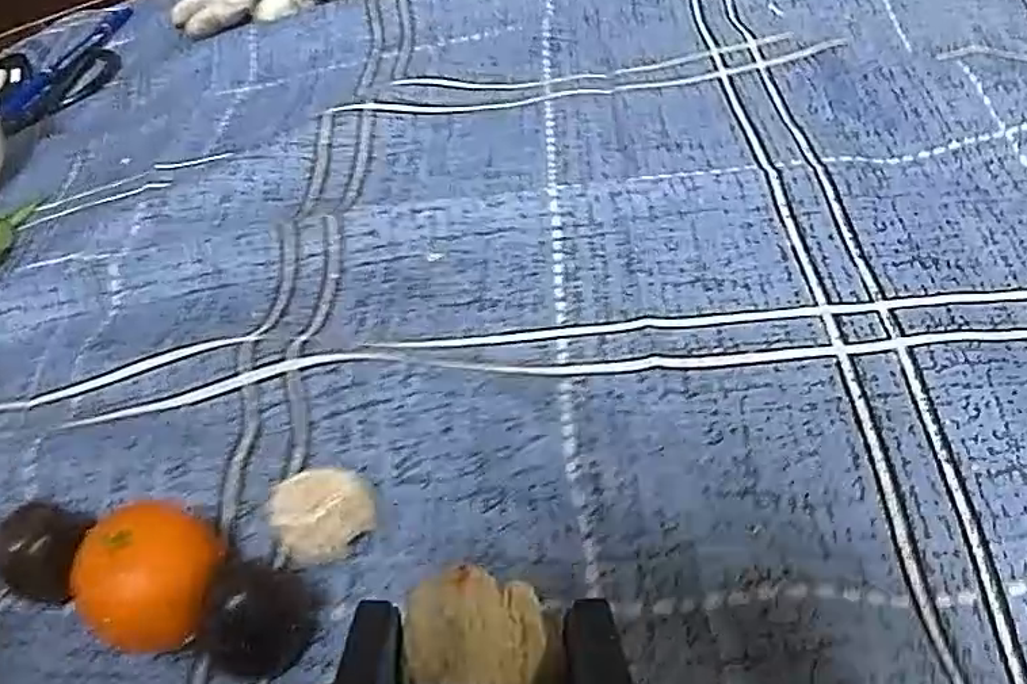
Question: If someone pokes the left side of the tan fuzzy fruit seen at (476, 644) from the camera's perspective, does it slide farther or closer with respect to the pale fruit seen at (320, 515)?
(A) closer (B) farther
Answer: (B) farther

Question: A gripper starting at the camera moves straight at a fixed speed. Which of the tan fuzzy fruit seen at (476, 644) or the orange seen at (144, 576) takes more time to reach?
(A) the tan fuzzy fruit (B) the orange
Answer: (B) the orange

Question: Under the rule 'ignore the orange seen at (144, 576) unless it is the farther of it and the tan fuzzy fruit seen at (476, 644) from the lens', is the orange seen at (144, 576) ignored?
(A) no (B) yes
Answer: (A) no

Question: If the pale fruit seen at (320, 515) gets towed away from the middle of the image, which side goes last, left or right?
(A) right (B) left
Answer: (A) right

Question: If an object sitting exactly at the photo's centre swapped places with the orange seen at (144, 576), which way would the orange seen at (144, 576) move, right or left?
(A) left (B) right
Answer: (B) right

